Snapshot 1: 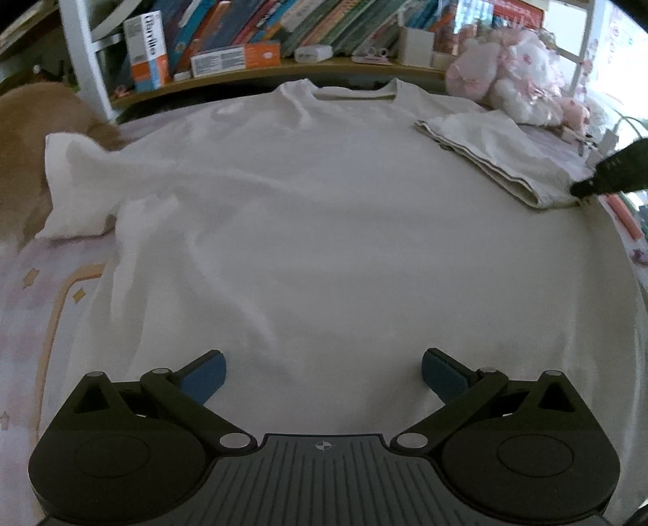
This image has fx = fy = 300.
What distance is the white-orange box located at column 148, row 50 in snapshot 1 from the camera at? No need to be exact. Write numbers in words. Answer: twelve inches
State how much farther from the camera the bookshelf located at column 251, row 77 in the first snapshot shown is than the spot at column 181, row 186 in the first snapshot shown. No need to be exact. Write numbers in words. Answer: six inches
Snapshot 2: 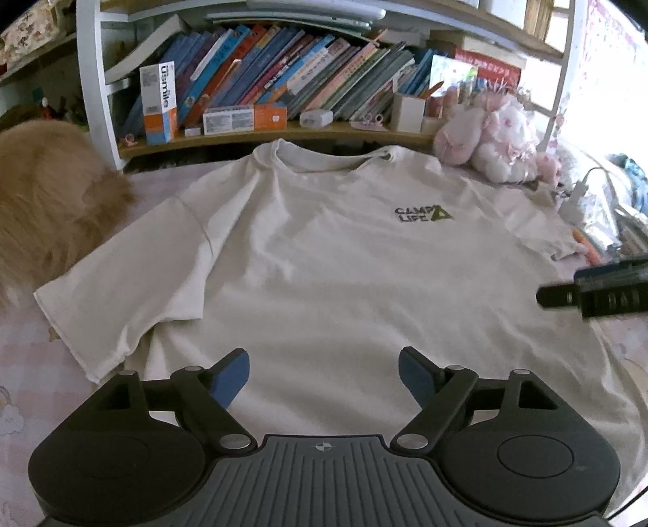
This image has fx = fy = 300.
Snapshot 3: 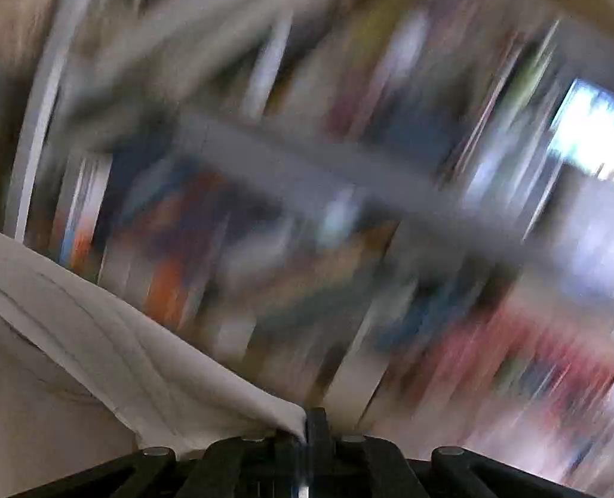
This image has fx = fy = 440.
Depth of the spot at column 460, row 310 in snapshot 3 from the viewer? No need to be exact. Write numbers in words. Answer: twenty inches
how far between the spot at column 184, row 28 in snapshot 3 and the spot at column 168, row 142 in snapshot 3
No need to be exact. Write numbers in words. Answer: six inches
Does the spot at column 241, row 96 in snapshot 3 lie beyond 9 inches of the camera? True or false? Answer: true
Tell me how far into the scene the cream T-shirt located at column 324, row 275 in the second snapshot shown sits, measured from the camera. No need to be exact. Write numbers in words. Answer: eleven inches
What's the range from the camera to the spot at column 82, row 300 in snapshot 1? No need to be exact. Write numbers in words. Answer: seven inches
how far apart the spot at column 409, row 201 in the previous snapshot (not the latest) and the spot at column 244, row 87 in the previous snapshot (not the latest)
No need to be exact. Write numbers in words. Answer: fourteen inches
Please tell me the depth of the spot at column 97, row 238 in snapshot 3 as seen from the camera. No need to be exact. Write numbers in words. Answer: twenty-five inches
